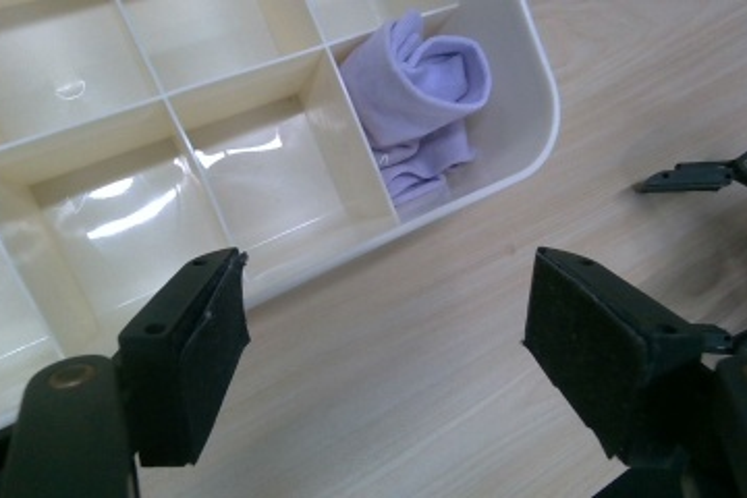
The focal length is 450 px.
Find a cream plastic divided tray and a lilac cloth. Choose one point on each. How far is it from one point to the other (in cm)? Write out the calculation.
Cream plastic divided tray: pixel (133, 135), depth ≈ 16.1 cm
Lilac cloth: pixel (418, 81), depth ≈ 16.3 cm
Gap across the image ≈ 10.5 cm
Depth gap = 16.3 - 16.1 = 0.2 cm
Distance = √(gap across the image² + depth gap²) = √(10.5² + 0.2²) = 10.5 cm
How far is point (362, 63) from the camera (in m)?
0.159
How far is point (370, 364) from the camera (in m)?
0.212
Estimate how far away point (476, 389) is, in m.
0.230
